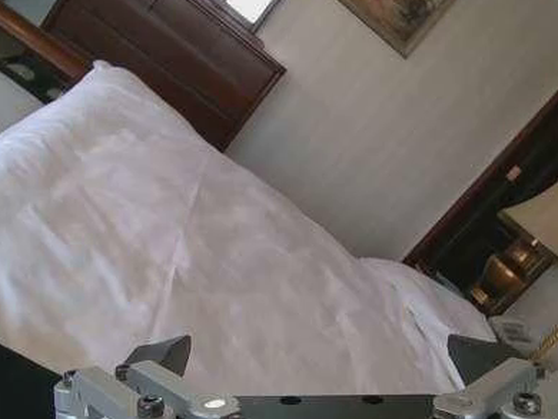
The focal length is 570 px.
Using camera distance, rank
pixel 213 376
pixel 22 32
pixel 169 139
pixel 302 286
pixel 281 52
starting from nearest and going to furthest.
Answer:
pixel 213 376 → pixel 302 286 → pixel 169 139 → pixel 22 32 → pixel 281 52

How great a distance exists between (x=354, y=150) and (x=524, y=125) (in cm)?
115.1

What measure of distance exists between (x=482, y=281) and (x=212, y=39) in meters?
1.846

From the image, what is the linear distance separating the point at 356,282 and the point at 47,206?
3.102ft

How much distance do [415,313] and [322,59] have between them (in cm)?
224.7

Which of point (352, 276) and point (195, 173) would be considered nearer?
point (195, 173)

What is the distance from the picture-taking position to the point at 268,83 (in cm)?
308.0

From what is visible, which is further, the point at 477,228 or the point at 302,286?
the point at 477,228

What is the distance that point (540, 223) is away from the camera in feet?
8.201

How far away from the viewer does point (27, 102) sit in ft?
4.875

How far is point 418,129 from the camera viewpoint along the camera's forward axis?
3.691m

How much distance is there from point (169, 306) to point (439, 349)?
0.938 meters

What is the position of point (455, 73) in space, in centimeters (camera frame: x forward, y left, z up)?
(358.5, -112.7, 86.5)

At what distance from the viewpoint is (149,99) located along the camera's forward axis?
1.538m

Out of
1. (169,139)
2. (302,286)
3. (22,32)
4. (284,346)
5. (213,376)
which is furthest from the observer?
(22,32)

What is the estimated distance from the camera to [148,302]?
0.710 metres

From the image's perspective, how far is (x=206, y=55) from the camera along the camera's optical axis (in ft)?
9.844

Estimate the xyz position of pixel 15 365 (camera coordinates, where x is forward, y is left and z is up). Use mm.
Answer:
(453, 212, -125)

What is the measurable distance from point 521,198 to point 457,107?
2.399ft

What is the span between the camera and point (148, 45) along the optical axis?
294.9 cm

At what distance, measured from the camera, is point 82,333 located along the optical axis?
59.3 centimetres

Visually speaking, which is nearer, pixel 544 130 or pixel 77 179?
pixel 77 179

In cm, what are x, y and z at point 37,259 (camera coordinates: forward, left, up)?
(64.8, 27.5, -5.8)
